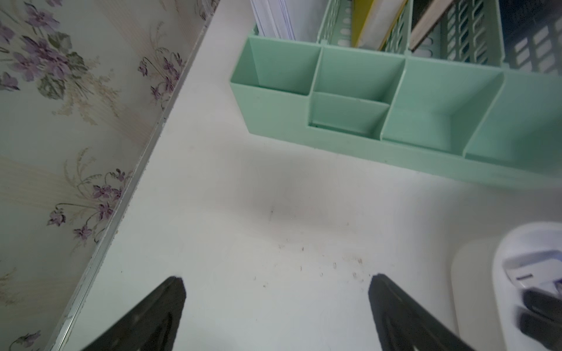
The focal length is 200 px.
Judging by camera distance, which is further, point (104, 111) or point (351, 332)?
point (104, 111)

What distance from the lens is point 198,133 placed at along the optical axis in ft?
0.953

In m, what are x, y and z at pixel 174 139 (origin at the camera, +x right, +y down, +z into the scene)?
(-0.154, -0.047, 0.293)

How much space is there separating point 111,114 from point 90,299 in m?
0.230

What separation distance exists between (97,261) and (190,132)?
8.44 inches

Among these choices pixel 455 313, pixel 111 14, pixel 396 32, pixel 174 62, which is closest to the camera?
pixel 455 313

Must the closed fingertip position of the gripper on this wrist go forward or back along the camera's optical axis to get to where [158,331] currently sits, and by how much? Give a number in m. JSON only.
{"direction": "back", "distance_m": 0.018}

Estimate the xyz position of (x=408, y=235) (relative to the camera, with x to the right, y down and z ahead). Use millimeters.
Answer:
(143, 64, 216)

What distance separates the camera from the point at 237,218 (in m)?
0.241

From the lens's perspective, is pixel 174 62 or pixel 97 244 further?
pixel 174 62

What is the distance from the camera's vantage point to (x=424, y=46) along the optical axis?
28.7cm

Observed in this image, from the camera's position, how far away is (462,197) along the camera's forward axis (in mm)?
223

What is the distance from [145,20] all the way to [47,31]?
0.470 feet

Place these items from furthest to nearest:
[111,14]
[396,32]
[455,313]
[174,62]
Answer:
1. [174,62]
2. [111,14]
3. [396,32]
4. [455,313]

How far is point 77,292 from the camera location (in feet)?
0.876

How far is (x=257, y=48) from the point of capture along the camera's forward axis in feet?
0.737

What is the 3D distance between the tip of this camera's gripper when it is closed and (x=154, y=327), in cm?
5.2

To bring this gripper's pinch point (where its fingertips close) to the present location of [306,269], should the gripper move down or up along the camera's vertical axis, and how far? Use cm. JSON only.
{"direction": "down", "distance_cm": 4.8}

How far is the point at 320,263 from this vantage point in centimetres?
21.5

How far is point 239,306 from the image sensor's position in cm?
20.9

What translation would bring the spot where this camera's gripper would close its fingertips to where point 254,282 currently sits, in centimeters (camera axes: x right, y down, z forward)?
(-2.6, 6.1, 12.0)

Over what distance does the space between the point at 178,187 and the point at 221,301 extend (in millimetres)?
144

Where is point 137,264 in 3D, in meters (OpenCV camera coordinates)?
(-0.170, 0.102, 0.237)

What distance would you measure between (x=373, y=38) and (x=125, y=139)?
39.2 centimetres

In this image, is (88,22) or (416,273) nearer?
(416,273)

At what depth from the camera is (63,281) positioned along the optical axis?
258 mm

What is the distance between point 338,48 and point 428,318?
8.24 inches
